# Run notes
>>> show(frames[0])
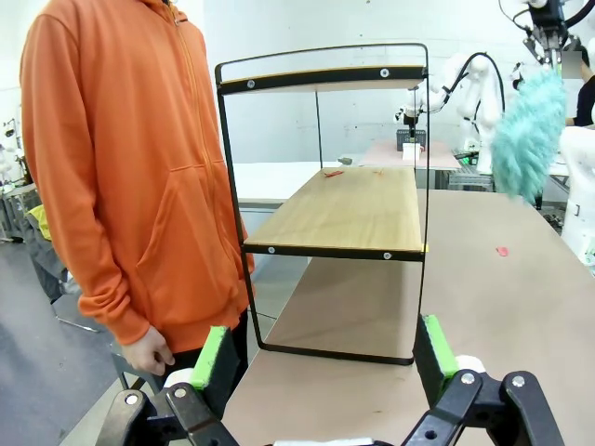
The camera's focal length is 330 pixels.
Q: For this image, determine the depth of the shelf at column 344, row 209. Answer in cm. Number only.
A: 45.5
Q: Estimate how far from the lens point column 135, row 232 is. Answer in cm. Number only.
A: 50.4
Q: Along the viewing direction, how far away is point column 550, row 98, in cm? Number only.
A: 30.3
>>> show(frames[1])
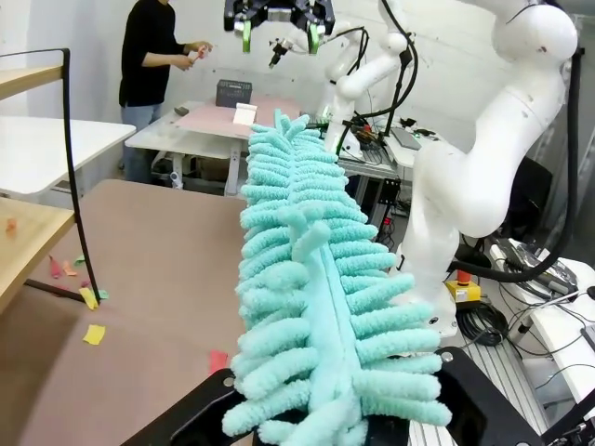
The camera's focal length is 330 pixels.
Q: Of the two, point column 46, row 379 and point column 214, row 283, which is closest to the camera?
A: point column 46, row 379
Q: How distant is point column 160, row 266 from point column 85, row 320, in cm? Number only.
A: 16.5
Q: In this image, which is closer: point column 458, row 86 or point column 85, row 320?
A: point column 85, row 320
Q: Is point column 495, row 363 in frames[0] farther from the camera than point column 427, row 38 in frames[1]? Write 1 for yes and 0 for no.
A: 0
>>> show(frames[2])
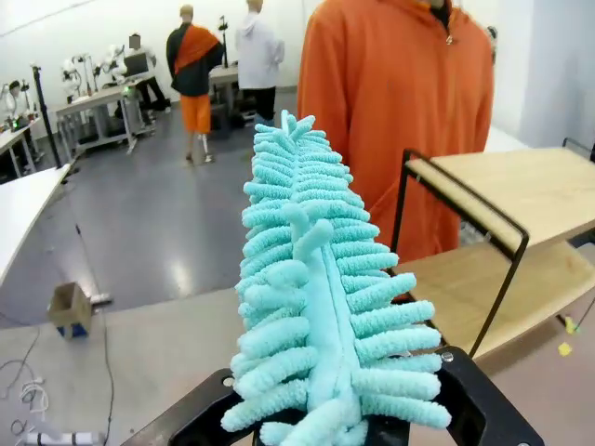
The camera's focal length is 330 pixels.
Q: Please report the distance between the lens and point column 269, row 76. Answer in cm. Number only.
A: 296.6
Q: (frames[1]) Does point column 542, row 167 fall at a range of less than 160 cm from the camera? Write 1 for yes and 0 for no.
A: 0
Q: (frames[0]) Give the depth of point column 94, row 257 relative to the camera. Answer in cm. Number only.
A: 46.5
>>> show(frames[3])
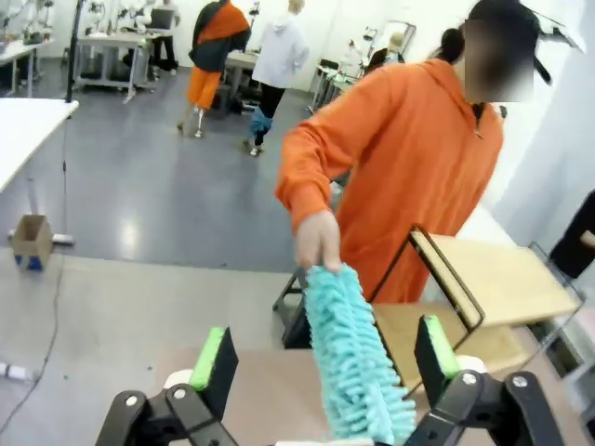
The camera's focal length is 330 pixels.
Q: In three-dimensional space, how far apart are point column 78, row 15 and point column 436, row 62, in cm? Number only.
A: 160.8
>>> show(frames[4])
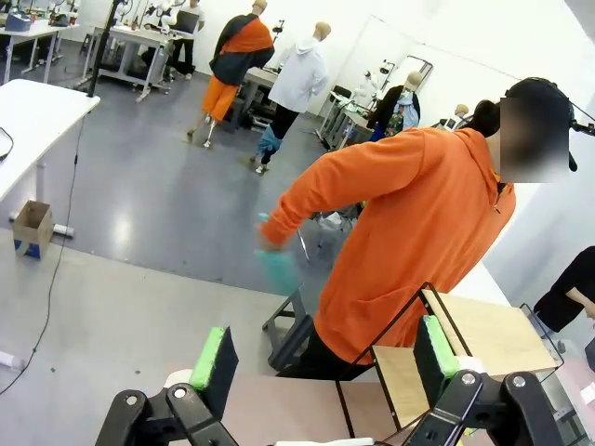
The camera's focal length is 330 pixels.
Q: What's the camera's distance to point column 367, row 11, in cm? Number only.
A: 493.2
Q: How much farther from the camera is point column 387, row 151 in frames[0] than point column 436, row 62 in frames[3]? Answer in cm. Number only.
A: 151.3
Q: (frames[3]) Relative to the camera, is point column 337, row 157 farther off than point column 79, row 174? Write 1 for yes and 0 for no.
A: 0
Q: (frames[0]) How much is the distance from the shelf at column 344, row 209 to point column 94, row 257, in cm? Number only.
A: 39.8
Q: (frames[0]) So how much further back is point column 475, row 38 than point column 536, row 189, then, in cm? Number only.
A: 235.8
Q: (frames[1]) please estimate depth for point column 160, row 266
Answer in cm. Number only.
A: 53.6
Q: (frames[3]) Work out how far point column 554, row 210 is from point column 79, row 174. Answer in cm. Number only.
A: 389.2
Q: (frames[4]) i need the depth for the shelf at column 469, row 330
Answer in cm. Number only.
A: 56.1
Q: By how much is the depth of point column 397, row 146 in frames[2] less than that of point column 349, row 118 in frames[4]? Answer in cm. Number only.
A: 391.4
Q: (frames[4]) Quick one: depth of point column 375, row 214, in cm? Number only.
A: 76.1
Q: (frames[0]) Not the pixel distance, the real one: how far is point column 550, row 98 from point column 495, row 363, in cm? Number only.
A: 34.1
